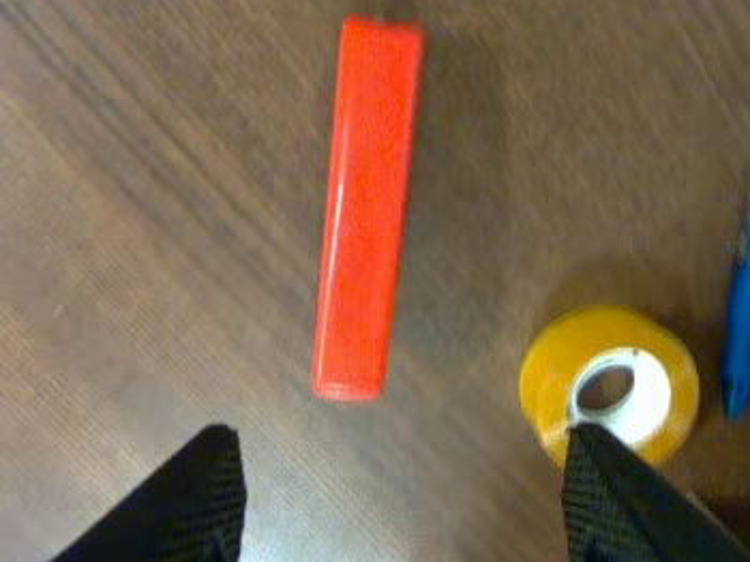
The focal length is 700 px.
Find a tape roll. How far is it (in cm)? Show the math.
Pixel: (609, 370)
Edge pixels: (519, 386), (697, 386)
Span in pixels = 697 - 519 = 178 px
True span: about 5.9 cm
Depth = focal length * true span / span in pixels = 700 * 5.9 / 178 = 23.2 cm
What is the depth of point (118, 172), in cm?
21.0
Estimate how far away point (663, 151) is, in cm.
23.3
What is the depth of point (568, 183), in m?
0.230
